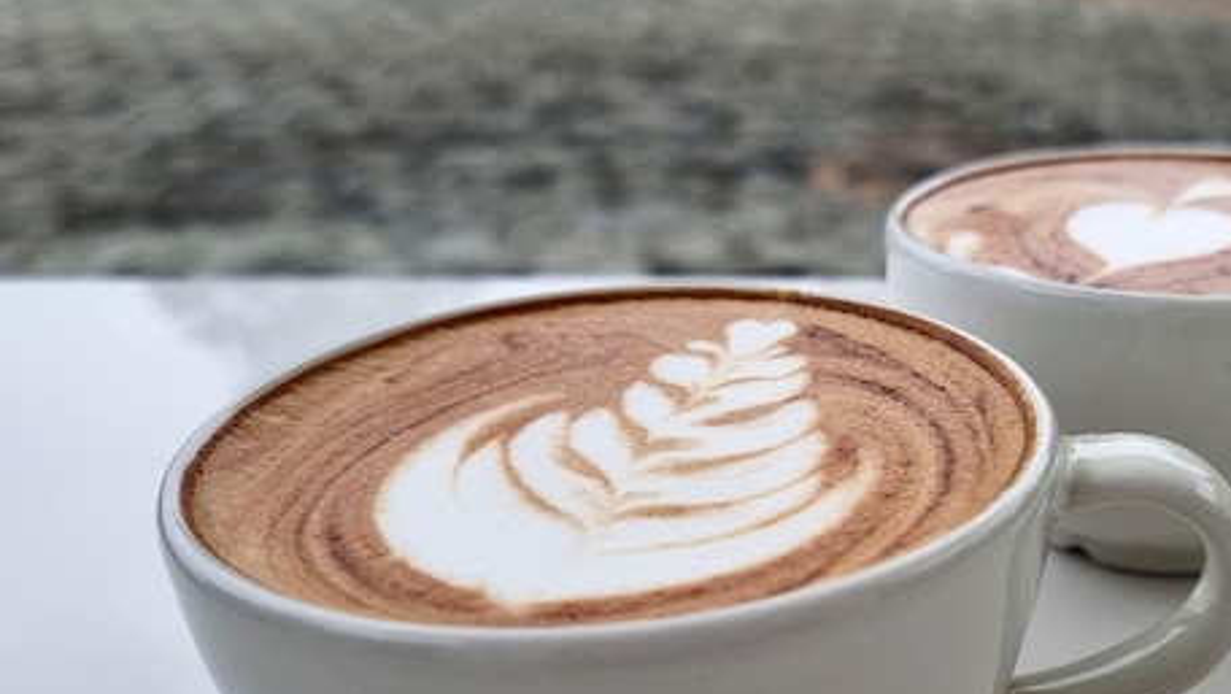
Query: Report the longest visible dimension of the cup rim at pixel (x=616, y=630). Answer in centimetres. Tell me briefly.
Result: I'd guess 10.2 cm.
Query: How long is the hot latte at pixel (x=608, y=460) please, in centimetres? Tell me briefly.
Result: Best guess, 11.0 cm.
